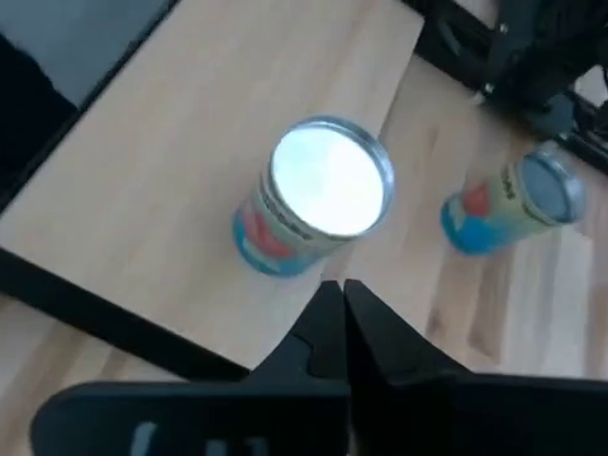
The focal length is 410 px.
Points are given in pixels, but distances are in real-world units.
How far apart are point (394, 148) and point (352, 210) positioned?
0.23 meters

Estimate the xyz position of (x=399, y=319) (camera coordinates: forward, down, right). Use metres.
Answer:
(0.080, 0.018, 0.019)

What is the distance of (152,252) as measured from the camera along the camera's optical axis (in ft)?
0.82

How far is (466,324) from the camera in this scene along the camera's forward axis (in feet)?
1.18

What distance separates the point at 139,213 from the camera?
0.25 m

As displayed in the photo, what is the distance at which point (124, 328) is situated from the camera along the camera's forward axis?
232 mm

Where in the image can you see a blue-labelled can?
(518,202)

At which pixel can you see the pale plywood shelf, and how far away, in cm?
(189, 114), 28.8 cm

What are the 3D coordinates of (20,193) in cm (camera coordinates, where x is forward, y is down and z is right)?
(23.6, -2.1, -16.7)

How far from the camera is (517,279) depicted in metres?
0.40

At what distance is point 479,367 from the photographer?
1.149 feet

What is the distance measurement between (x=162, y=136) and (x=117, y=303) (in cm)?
11.5

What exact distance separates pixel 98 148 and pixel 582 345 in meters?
0.45

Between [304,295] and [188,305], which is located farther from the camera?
[304,295]

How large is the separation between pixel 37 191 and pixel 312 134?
6.66 inches

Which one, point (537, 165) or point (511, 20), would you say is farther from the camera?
point (511, 20)

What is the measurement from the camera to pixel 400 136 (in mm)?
410

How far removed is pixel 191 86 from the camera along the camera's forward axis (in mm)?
296

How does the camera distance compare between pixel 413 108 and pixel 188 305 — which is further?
pixel 413 108
